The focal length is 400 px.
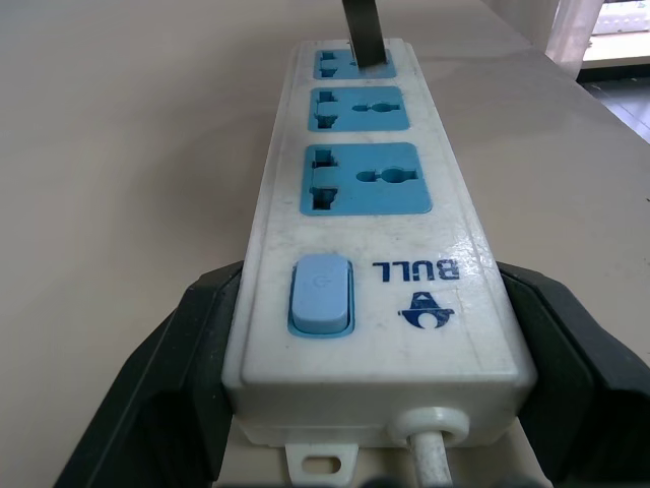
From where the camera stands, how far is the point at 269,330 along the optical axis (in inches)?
2.96

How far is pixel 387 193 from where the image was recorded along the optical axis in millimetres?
105

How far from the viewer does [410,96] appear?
0.478ft

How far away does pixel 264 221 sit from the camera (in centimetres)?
9.9

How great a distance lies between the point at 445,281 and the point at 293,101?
0.10 meters

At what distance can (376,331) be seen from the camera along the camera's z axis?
0.246 ft

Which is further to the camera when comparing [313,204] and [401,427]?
[313,204]

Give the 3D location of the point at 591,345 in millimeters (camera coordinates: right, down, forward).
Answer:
(42, 16, 63)

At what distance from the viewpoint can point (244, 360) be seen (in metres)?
0.07

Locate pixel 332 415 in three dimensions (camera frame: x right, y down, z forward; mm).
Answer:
(1, 33, 77)

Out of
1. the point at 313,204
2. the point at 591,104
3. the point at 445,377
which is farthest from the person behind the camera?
the point at 591,104

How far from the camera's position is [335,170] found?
0.370ft

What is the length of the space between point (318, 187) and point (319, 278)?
34mm

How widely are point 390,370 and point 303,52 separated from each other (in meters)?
0.16

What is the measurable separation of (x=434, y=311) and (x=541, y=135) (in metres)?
0.15

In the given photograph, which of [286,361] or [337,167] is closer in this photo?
[286,361]

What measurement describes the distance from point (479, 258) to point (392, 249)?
0.02 m

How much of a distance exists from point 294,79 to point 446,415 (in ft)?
0.45

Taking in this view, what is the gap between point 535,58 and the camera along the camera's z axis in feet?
0.81

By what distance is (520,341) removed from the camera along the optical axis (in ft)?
0.24

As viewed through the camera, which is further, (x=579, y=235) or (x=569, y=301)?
(x=579, y=235)

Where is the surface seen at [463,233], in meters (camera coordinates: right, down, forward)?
(0.032, -0.003, 0.093)

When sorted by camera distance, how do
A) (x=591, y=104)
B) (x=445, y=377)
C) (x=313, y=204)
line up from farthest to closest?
(x=591, y=104) > (x=313, y=204) > (x=445, y=377)
